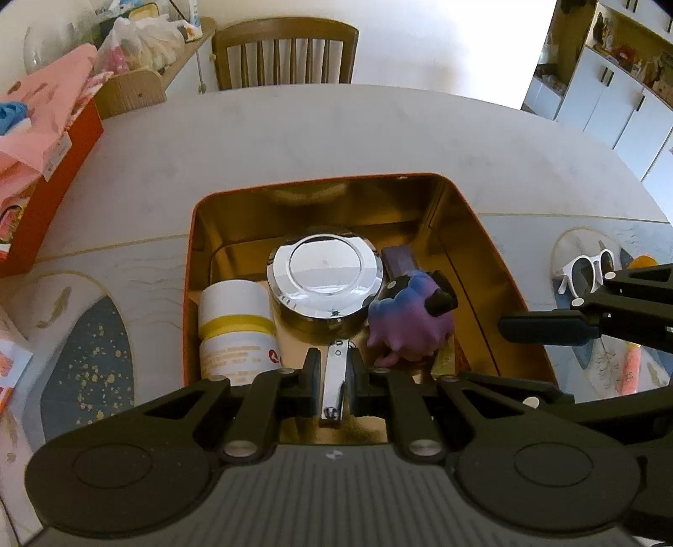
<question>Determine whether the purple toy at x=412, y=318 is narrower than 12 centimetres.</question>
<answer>yes</answer>
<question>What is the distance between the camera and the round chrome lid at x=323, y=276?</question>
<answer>Depth: 19.5 centimetres.</answer>
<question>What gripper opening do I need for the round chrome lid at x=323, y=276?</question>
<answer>Close to 7.3 centimetres.</answer>
